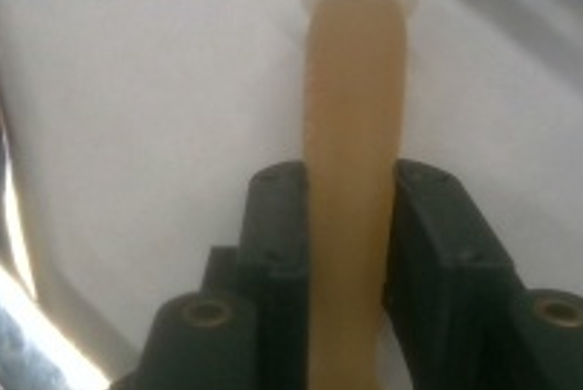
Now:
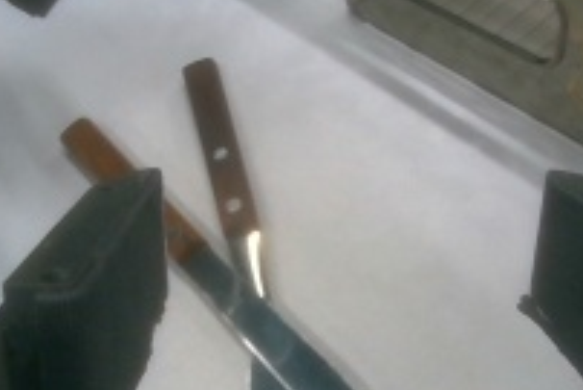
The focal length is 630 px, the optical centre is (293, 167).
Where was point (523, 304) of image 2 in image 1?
hidden
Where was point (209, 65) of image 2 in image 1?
out of view
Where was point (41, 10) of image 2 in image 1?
out of view
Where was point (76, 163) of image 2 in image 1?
out of view
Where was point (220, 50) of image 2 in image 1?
out of view
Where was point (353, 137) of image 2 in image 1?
out of view
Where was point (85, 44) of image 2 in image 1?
out of view
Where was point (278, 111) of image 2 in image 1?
out of view
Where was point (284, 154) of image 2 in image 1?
out of view
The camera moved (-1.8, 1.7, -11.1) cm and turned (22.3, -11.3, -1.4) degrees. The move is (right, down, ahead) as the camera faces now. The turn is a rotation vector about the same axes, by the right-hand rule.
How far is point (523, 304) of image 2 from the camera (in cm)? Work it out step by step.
Same point in image 1: hidden, so can't triangulate
Depth by eye ≈ 19.7 cm
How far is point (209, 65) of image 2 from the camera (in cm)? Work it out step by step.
Same point in image 1: out of view, so can't triangulate
Depth by eye ≈ 28.5 cm
